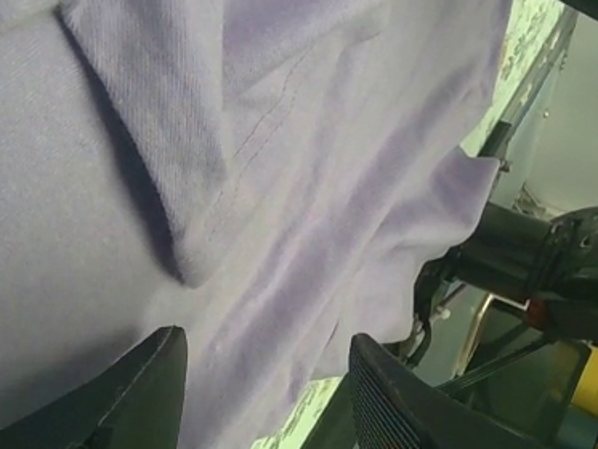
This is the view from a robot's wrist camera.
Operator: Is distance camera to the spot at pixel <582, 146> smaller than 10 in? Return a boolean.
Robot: False
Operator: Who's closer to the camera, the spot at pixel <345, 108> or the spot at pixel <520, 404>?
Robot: spot at pixel <345, 108>
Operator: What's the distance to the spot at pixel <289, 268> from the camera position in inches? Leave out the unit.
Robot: 8.6
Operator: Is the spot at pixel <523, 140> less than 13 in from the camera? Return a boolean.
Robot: False
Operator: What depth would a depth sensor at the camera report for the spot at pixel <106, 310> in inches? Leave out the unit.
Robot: 5.5
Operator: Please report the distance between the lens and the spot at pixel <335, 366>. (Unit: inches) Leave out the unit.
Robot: 10.7
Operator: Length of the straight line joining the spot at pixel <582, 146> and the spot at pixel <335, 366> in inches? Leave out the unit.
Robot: 22.0
